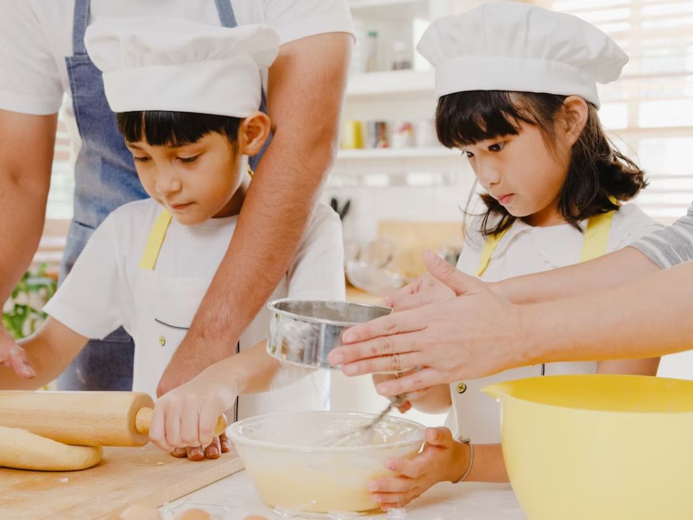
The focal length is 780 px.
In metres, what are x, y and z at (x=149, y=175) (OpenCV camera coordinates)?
(-0.32, -0.14, 1.29)

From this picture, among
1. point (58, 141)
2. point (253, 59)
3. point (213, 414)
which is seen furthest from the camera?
point (58, 141)

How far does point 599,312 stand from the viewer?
71 cm

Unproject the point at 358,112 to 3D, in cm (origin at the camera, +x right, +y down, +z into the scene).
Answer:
(5, -66, 354)

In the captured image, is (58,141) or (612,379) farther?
(58,141)

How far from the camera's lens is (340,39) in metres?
1.32

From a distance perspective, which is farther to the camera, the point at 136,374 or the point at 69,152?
the point at 69,152

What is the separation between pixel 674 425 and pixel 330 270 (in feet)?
2.56

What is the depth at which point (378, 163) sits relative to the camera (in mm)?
3515

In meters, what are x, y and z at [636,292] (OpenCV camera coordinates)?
(0.26, 0.03, 0.70)

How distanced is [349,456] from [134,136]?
68 centimetres

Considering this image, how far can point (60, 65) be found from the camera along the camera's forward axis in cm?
149

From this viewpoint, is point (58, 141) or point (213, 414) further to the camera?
point (58, 141)

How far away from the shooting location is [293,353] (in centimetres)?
82

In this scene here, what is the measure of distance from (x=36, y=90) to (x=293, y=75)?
0.53 meters

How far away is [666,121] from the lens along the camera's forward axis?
9.91 ft

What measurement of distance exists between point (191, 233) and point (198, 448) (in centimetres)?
52

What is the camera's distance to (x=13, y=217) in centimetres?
148

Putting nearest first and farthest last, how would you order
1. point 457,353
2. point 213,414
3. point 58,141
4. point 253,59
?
point 457,353 < point 213,414 < point 253,59 < point 58,141

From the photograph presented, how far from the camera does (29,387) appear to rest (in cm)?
144

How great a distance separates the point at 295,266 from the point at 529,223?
0.42 m

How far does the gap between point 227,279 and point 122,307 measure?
35 cm

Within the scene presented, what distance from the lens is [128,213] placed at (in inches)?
60.1
